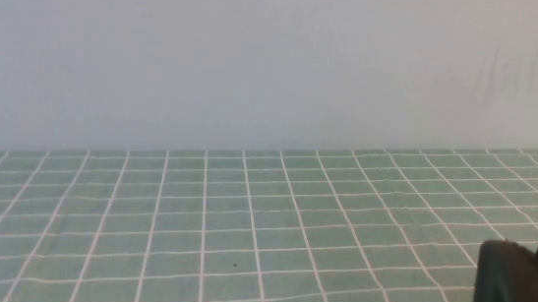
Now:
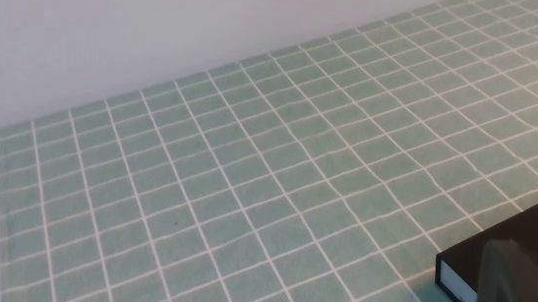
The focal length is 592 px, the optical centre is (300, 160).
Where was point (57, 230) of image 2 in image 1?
[107, 241]
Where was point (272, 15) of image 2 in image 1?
[399, 110]
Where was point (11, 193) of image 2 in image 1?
[79, 200]
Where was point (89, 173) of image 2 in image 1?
[163, 202]
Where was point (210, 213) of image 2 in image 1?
[277, 266]
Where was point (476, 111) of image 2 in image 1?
out of view
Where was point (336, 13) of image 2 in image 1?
[468, 127]
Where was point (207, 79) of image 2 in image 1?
[313, 155]
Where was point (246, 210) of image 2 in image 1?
[319, 272]
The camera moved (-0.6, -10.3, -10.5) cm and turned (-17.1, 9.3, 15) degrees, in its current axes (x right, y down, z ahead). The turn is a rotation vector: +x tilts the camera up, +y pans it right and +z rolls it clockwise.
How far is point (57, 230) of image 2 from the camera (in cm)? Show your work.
In image 1: (107, 241)
Lens distortion: small
With the camera's turn undone = (107, 241) rotated by (17.1, -9.3, -15) degrees = (3, 128)
Parallax in y = 128 - 230 = -102 px
Pixels from centre = 128 - 160 = -32 px
Depth = (focal length * move down - pixels from centre * move ahead) / parallax = (592 * (-10.3) - (-32) * (-10.5)) / (-102) = (-6097.6 - 336) / (-102) = -6433.6 / (-102) = 63.1 cm
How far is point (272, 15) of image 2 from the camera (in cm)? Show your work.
In image 1: (399, 110)
Lens distortion: small
With the camera's turn undone = (399, 110) rotated by (17.1, -9.3, -15) degrees = (265, -88)
Parallax in y = -88 - 15 = -103 px
Pixels from centre = -88 - 160 = -248 px
Depth = (focal length * move down - pixels from centre * move ahead) / parallax = (592 * (-10.3) - (-248) * (-10.5)) / (-103) = (-6097.6 - 2604) / (-103) = -8701.6 / (-103) = 84.5 cm
